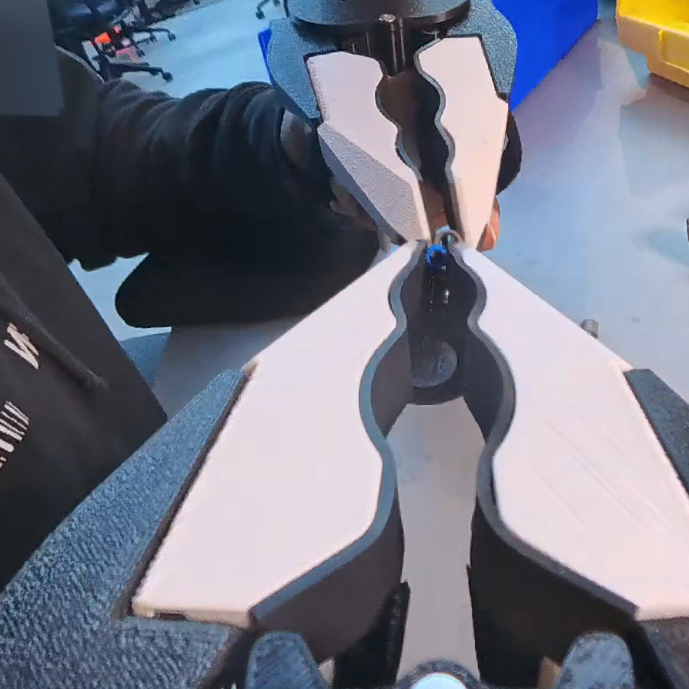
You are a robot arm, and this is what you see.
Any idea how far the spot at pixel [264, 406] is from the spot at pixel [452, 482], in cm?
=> 16.7
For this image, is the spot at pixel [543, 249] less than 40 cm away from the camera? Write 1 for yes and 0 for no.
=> 1
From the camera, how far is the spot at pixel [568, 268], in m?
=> 0.312
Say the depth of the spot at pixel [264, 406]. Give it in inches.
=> 3.6
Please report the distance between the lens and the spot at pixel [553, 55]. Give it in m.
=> 0.515
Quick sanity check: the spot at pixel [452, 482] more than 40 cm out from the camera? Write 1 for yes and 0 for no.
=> 0
